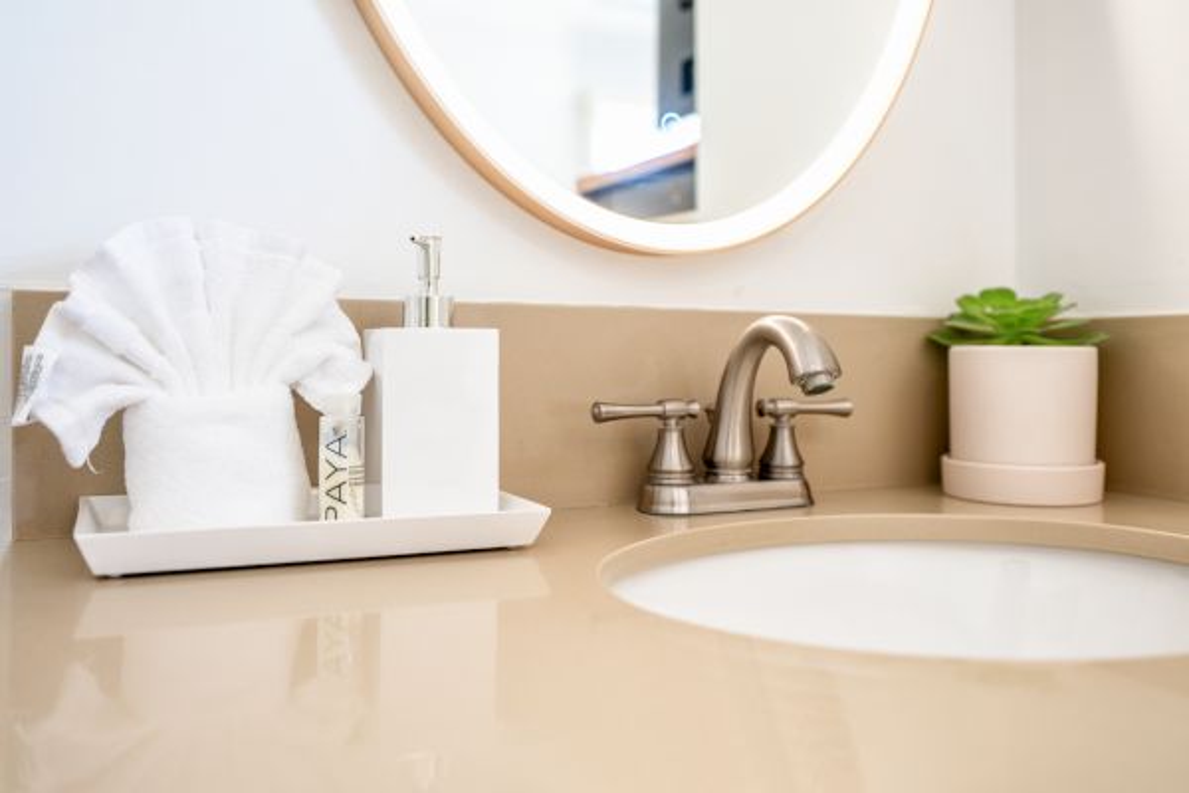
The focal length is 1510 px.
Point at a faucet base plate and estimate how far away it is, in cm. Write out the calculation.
Pixel: (724, 496)
Endpoints: (637, 504), (811, 494)
Apparent size = sqrt((811 - 637)^2 + (504 - 494)^2) = 174 px
Actual size: about 13.3 cm
Depth = focal length * actual size / apparent size = 1510 * 13.3 / 174 = 115.4 cm
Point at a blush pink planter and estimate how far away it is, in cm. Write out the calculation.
Pixel: (1023, 425)
Endpoints: (1005, 347), (1041, 504)
Apparent size = sqrt((1041 - 1005)^2 + (504 - 347)^2) = 161 px
Actual size: about 12.8 cm
Depth = focal length * actual size / apparent size = 1510 * 12.8 / 161 = 120.0 cm
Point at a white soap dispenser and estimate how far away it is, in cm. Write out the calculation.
Pixel: (432, 407)
Endpoints: (429, 236), (436, 514)
Apparent size = sqrt((436 - 429)^2 + (514 - 236)^2) = 278 px
Actual size: about 18.4 cm
Depth = focal length * actual size / apparent size = 1510 * 18.4 / 278 = 99.9 cm
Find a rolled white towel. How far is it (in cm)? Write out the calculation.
Pixel: (199, 369)
Endpoints: (167, 219), (234, 524)
Apparent size = sqrt((234 - 167)^2 + (524 - 219)^2) = 312 px
Actual size: about 20.2 cm
Depth = focal length * actual size / apparent size = 1510 * 20.2 / 312 = 97.8 cm
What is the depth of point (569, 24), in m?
1.187
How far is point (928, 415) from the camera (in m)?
1.329
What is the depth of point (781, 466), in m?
1.184
